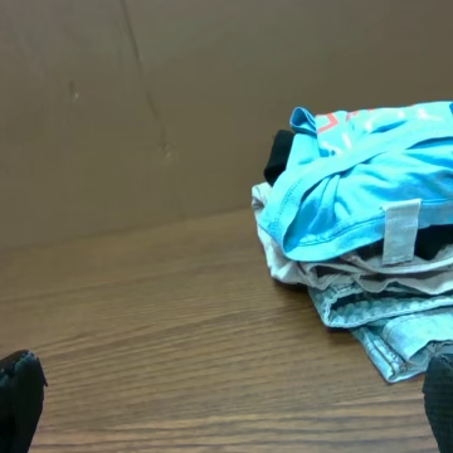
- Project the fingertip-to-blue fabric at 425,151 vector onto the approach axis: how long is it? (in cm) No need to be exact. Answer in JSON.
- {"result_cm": 23}
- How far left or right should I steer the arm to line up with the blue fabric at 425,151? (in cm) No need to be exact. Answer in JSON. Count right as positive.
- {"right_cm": 14}
